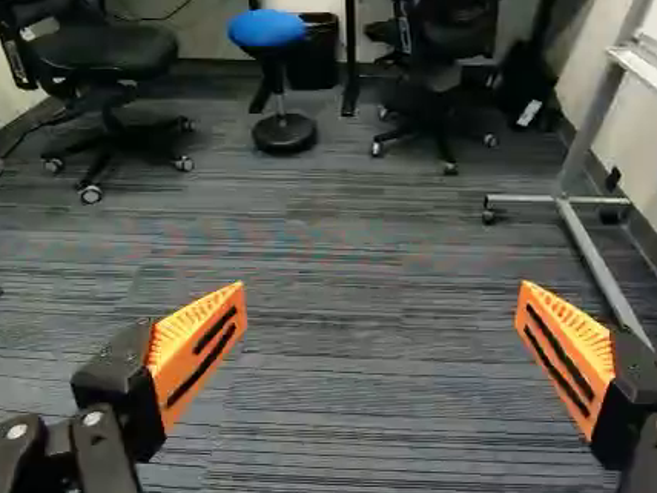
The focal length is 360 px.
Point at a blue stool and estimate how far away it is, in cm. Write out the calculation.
Position in the image: (267, 33)
Edges: (265, 10), (280, 152)
Apparent size = √((280 - 265)² + (152 - 10)²) = 143 px
Real size ≈ 60.7 cm
Depth = focal length × real size / apparent size = 360 × 60.7 / 143 = 152.8 cm
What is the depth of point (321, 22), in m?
2.252
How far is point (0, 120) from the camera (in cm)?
185.8
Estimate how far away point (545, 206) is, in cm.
154.8
